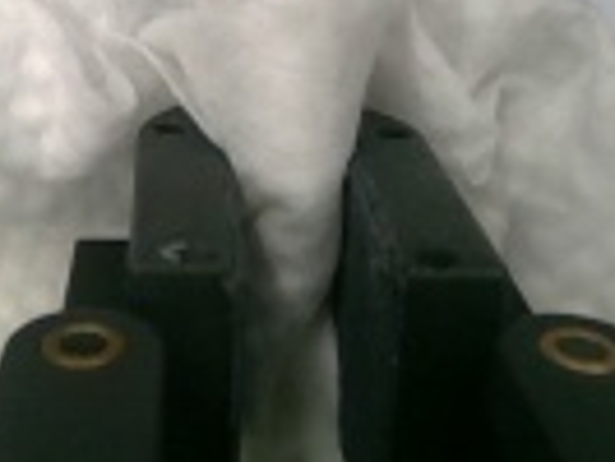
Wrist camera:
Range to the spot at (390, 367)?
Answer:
0.076 m.
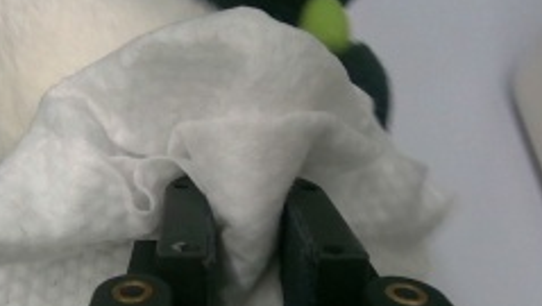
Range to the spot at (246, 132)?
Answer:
0.091 m.
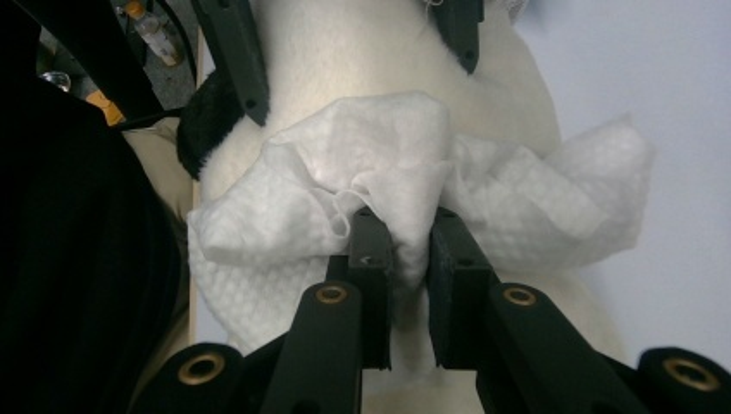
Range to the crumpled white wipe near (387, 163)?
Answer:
0.094 m.
